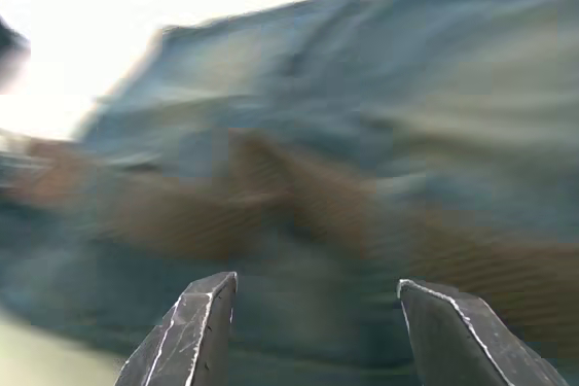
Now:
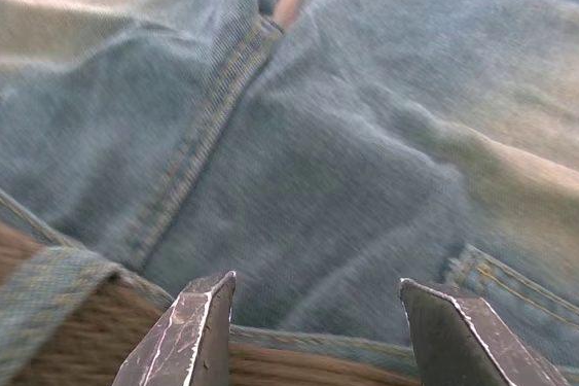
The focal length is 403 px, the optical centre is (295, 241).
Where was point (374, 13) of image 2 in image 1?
[446, 51]
